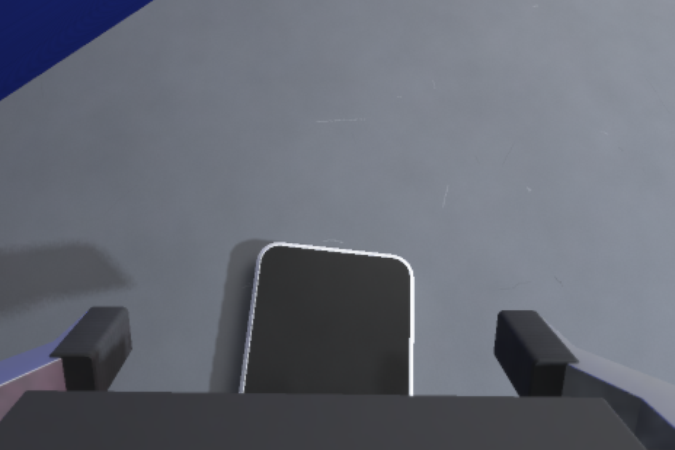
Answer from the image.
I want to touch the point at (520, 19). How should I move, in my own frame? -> Getting the fingertips onto the point at (520, 19) requires moving 12.0 centimeters right, 9.5 centimeters up and 17.9 centimeters forward.
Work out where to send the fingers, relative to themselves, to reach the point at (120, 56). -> The move that takes the tool tip to the point at (120, 56), in its own frame, is 10.1 centimeters left, 7.4 centimeters up and 14.0 centimeters forward.
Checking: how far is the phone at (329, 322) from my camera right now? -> The camera is separated from the phone at (329, 322) by 20.5 centimeters.
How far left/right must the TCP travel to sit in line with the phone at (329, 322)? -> Lining my fingers up with the phone at (329, 322) takes a sideways move of 0.7 centimeters right.
